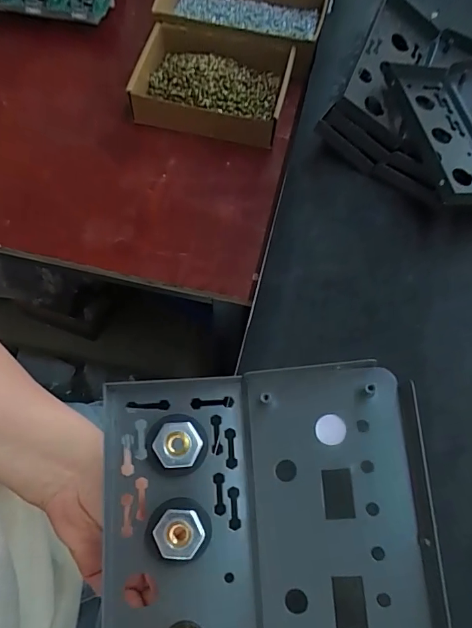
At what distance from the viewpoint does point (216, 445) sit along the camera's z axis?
0.721 ft

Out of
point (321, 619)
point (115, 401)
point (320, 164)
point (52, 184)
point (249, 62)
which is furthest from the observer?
point (249, 62)

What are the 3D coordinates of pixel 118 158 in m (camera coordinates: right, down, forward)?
(-0.135, -0.175, 0.533)

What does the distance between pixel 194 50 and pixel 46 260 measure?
33.4 cm

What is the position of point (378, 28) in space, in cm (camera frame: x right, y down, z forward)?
(14.6, -28.6, 48.5)

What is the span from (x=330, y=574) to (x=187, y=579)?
0.069 m

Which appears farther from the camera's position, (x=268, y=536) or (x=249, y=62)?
(x=249, y=62)

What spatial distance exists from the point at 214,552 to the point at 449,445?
0.211 meters

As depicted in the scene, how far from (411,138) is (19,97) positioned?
45.4 cm

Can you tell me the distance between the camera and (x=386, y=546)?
0.184m

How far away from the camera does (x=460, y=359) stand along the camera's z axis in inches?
14.12

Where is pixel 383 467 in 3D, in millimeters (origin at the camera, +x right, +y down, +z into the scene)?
(71, 74, 197)

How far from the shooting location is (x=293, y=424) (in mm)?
213

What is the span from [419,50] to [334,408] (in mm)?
460

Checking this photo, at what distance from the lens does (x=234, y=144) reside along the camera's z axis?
542 mm

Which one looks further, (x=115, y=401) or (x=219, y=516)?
(x=115, y=401)

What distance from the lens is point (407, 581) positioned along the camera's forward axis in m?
0.177

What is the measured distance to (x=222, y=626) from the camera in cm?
19.0

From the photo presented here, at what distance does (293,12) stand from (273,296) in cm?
49.2

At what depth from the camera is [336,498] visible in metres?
0.196

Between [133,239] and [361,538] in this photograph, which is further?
[133,239]

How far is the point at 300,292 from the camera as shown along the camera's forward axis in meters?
0.383

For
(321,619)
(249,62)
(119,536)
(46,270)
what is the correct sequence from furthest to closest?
(46,270)
(249,62)
(119,536)
(321,619)
